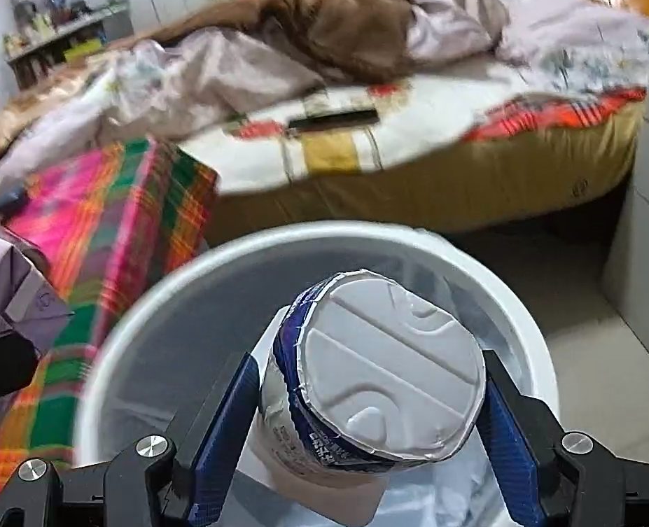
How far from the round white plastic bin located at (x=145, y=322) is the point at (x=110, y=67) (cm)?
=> 71 centimeters
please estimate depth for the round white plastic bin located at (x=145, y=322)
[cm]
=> 25 centimeters
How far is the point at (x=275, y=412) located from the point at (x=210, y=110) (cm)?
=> 79 centimeters
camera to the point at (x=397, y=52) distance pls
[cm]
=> 83 centimeters
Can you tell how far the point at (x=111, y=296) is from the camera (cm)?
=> 29 centimeters
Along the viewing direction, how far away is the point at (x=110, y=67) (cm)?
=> 72 centimeters
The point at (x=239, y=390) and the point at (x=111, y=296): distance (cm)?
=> 23 centimeters
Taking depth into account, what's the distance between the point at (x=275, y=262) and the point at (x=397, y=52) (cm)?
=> 73 centimeters
